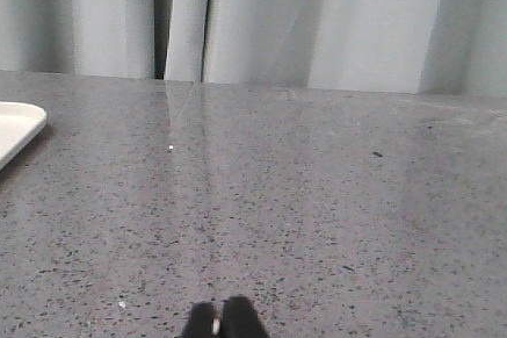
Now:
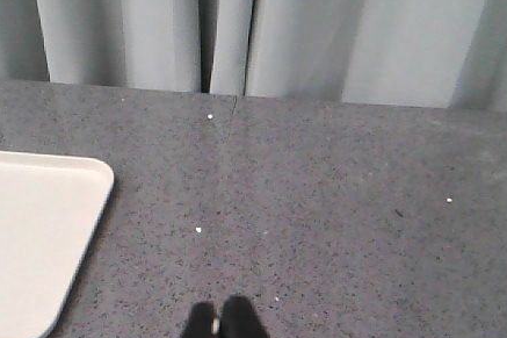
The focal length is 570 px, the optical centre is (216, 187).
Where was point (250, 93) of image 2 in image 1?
[207, 80]
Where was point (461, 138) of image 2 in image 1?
[435, 110]
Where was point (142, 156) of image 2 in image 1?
[82, 113]
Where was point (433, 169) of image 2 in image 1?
[409, 126]
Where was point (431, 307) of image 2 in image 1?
[426, 217]
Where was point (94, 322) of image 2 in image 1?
out of view
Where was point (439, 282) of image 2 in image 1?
[432, 199]
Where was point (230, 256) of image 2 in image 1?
[180, 178]
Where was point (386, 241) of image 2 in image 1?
[365, 170]
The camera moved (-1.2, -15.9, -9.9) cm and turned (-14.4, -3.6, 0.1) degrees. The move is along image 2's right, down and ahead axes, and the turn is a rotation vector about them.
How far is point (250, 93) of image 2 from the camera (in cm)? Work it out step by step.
Same point in image 1: (207, 80)
Lens distortion: small
Corrected for the turn = (207, 80) rotated by (14.4, 3.6, -0.1) degrees = (243, -79)
Disparity in y = -79 - 93 = -172 px
Pixels from centre = -79 - 187 = -266 px
Depth = (focal length × move down - pixels from centre × move ahead) / disparity = (570 × (-15.9) - (-266) × (-9.9)) / (-172) = (-9063 - 2633.4) / (-172) = -11696.4 / (-172) = 68.0 cm
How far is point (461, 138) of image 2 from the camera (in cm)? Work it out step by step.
Same point in image 1: (435, 110)
Lens distortion: small
Corrected for the turn = (435, 110) rotated by (14.4, 3.6, -0.1) degrees = (494, -49)
Disparity in y = -49 - 138 = -187 px
Pixels from centre = -49 - 187 = -236 px
Depth = (focal length × move down - pixels from centre × move ahead) / disparity = (570 × (-15.9) - (-236) × (-9.9)) / (-187) = (-9063 - 2336.4) / (-187) = -11399.4 / (-187) = 61.0 cm
